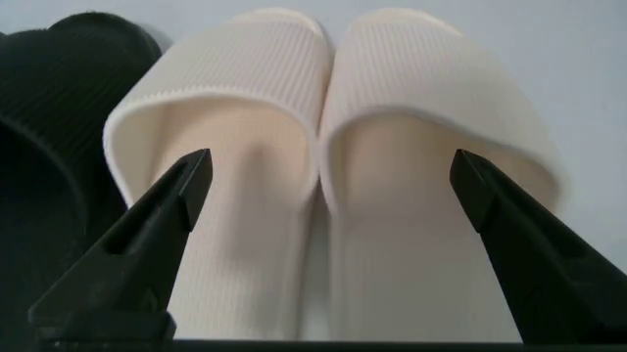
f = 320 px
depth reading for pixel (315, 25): 17.1 cm.
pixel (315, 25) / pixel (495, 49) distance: 11.0 cm.
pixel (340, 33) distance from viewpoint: 17.4 cm.
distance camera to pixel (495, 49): 19.1 cm.
